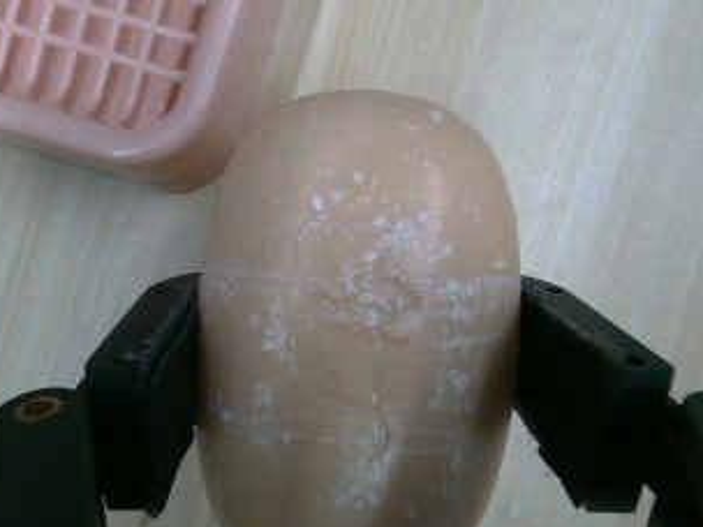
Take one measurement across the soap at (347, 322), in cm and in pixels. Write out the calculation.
Actual span ≈ 5.1 cm
Endpoints: (199, 320), (516, 325)
Span in pixels = √((516 - 199)² + (325 - 320)²) = 317 px
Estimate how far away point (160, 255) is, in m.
0.141
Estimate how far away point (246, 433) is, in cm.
7.6
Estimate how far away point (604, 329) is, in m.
0.074
